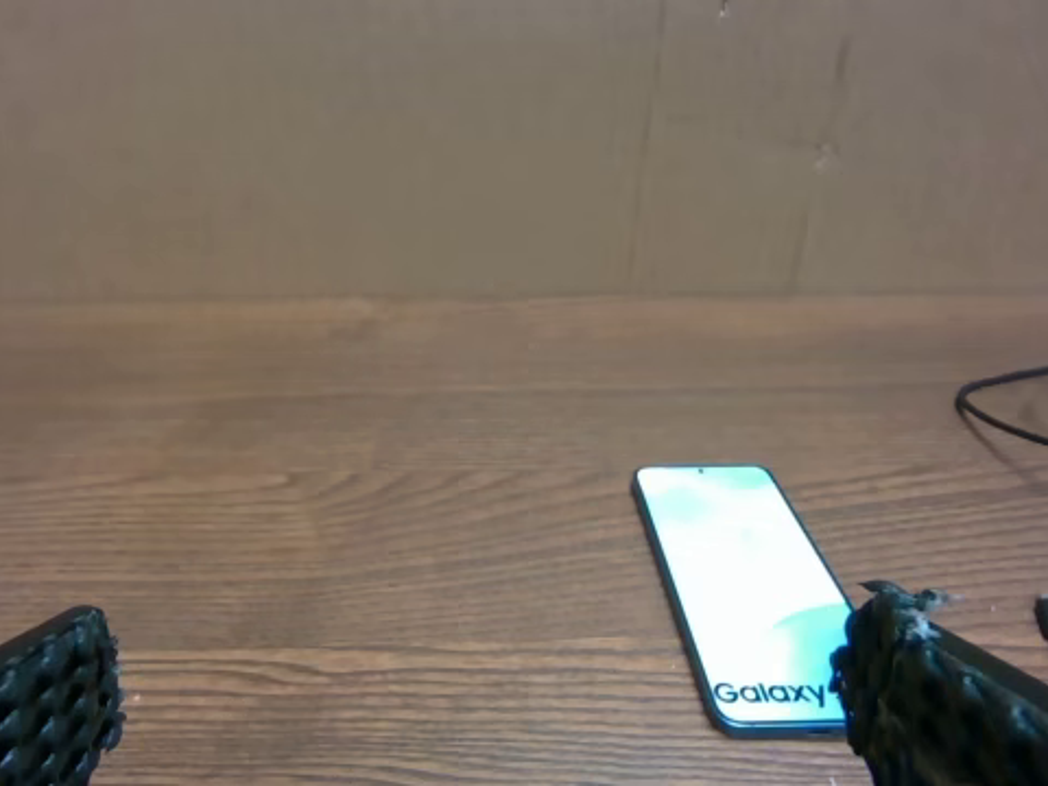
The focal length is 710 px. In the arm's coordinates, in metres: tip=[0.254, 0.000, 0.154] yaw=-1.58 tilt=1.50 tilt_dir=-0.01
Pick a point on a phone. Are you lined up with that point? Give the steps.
Phone: pixel (760, 608)
Going straight down, the gripper lands: below the picture
Gap right in the picture ≈ 0.132 m
Gap up in the picture ≈ 0.152 m
Picture right, in the arm's axes = (cos(yaw), sin(yaw)) = (cos(-1.58), sin(-1.58)) = (-0.009, -1.000)
Picture up, in the arm's axes = (-sin(yaw), cos(yaw)) = (1.000, -0.009)
Move = gap right · picture right + gap up · picture up = 0.132 · (-0.009, -1.000) + 0.152 · (1.000, -0.009) = (0.151, -0.133) m
Goal = tip + move = (0.254, 0.000) + (0.151, -0.133) = (0.405, -0.133) m
Distance to move = √(0.151² + (-0.133)²) = 0.201 m
Lined up (within 0.02 m)? 0.201 ≥ 0.02, so no
